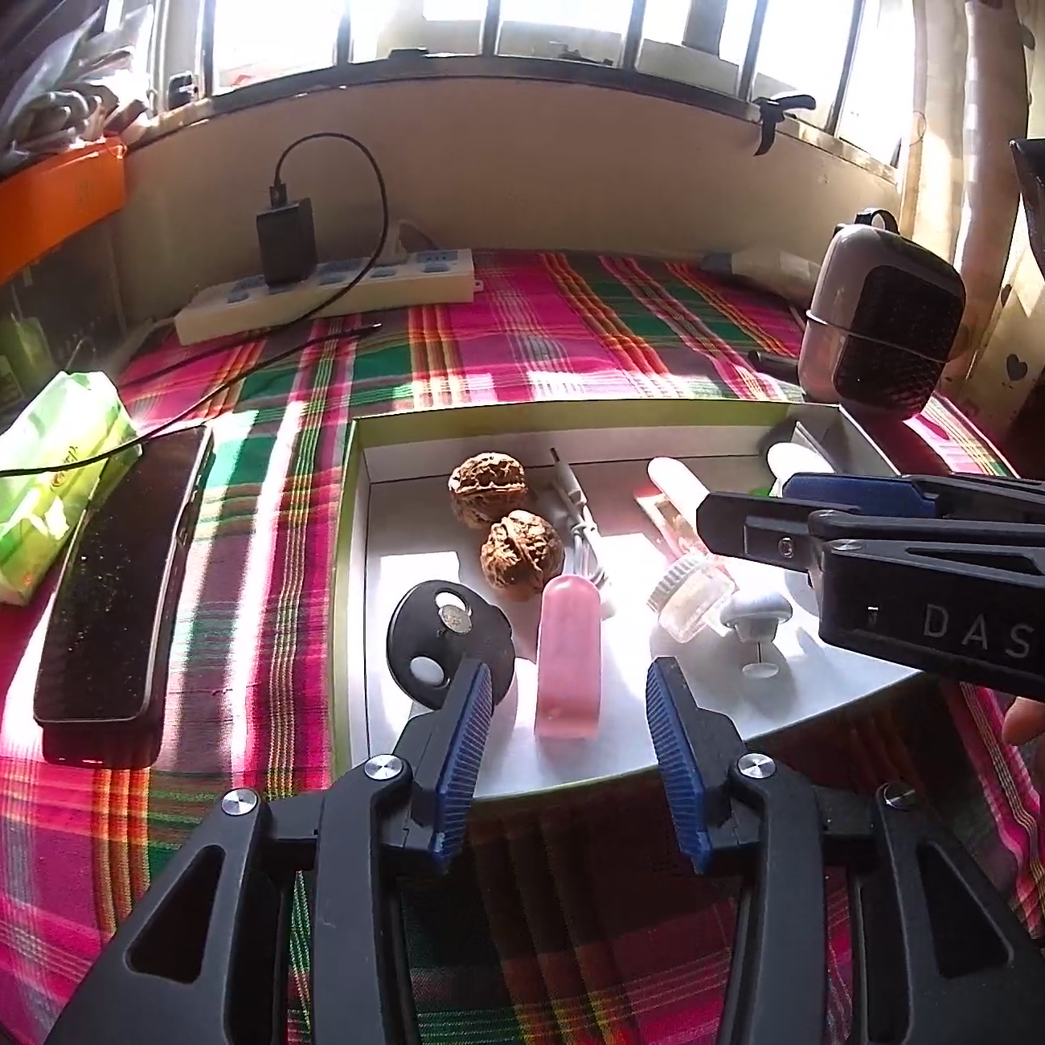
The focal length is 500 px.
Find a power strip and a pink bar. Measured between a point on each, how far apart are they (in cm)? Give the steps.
Power strip: pixel (431, 277), depth ≈ 32.1 cm
Pink bar: pixel (569, 640), depth ≈ 13.8 cm
Offset across the image ≈ 24.8 cm
Depth offset = 32.1 − 13.8 = 18.3 cm
Distance = √(offset across the image² + depth offset²) = √(24.8² + 18.3²) = 30.8 cm
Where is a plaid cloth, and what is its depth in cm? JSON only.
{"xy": [569, 927], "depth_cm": 10.7}
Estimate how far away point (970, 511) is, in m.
0.119
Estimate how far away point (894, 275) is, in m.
0.218
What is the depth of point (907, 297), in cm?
22.6
